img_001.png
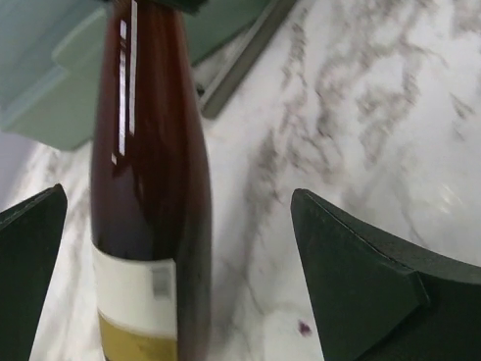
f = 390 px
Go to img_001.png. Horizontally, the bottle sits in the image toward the left.
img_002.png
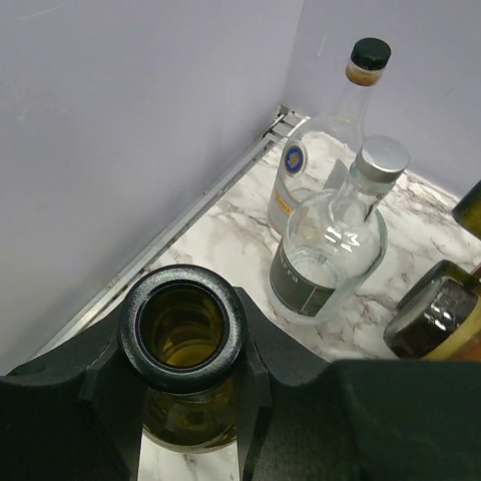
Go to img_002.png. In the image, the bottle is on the right.
